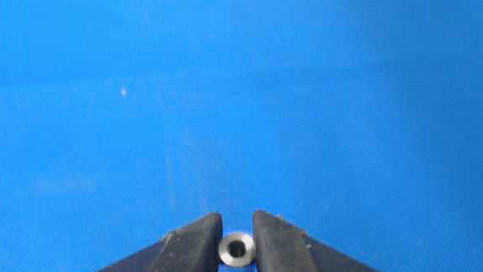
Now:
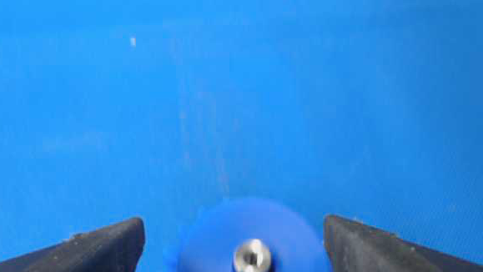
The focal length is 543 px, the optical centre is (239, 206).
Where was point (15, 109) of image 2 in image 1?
[13, 154]
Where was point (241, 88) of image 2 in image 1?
[223, 132]
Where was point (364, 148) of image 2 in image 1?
[337, 187]
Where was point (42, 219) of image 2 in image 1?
[38, 257]
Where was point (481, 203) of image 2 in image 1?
[445, 237]
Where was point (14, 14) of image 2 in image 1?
[12, 66]
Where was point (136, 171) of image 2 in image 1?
[126, 211]
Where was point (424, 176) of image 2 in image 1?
[392, 212]
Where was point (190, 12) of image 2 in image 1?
[176, 63]
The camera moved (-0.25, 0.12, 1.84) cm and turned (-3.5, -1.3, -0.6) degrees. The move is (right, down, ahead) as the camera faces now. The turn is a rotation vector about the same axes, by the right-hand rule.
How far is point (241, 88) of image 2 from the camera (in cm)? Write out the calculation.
Match in image 1: (223, 132)
Lens distortion: small
With the camera's turn undone = (223, 132) rotated by (3.5, 1.3, 0.6) degrees = (236, 98)
Disparity in y = 98 - 88 = 10 px
Pixels from centre = 98 - 206 = -108 px
Depth = (focal length × move down - pixels from centre × move ahead) / disparity = (543 × 0.12 - (-108) × 1.84) / 10 = (65.16 - (-198.72)) / 10 = 263.88 / 10 = 26.4 cm
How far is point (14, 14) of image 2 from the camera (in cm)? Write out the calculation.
Match in image 1: (12, 66)
Lens distortion: small
With the camera's turn undone = (12, 66) rotated by (3.5, 1.3, 0.6) degrees = (24, 29)
Disparity in y = 29 - 14 = 15 px
Pixels from centre = 29 - 206 = -177 px
Depth = (focal length × move down - pixels from centre × move ahead) / disparity = (543 × 0.12 - (-177) × 1.84) / 15 = (65.16 - (-325.68)) / 15 = 390.84 / 15 = 26.1 cm
